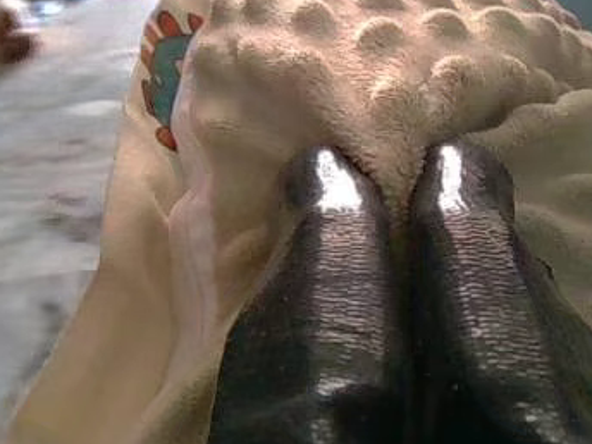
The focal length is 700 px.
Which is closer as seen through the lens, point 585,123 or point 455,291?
point 455,291

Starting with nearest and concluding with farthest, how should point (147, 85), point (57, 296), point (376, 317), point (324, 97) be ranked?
point (376, 317) < point (324, 97) < point (147, 85) < point (57, 296)

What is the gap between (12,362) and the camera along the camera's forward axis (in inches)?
37.53

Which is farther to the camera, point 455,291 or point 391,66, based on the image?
point 391,66

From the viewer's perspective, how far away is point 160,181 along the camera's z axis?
0.153 meters

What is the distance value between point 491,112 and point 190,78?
5.4 cm

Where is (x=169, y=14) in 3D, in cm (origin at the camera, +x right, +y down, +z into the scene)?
(-3.0, -4.9, 16.5)

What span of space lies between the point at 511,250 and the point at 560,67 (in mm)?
83

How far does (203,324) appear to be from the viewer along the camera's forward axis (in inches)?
4.32

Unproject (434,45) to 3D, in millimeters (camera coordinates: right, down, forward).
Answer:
(24, -31, 119)

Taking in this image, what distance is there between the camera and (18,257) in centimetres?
107.1

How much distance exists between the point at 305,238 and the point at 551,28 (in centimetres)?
9.3

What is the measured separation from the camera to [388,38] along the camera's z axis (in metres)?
0.117

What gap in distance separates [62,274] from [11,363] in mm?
142

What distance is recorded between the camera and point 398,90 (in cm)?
10.2

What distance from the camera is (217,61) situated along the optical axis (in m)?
0.120

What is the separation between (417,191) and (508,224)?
0.013m

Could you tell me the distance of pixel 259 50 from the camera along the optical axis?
11.2 cm

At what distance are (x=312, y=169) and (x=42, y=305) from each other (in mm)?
991

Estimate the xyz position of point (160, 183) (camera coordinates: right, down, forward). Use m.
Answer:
(-0.028, -0.008, 0.152)

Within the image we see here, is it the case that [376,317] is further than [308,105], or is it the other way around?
[308,105]

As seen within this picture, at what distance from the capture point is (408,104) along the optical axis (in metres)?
0.100

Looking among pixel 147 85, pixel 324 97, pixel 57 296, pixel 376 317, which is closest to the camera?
pixel 376 317
